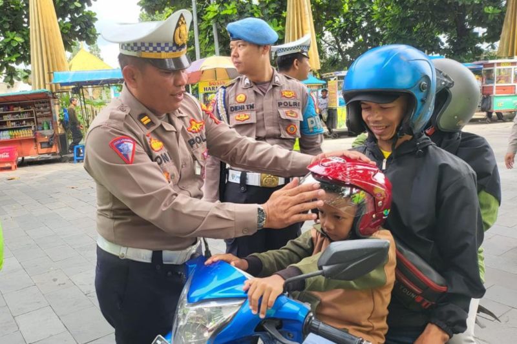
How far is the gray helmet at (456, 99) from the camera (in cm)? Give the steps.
Endpoints: (452, 59), (454, 132)
Actual size ≈ 34.1 cm
Size in pixels = √((454 − 452)² + (132 − 59)²) = 73 px
Focal length ≈ 410 px
Depth = focal length × actual size ÷ size in pixels = 410 × 34.1 ÷ 73 = 191.5 cm
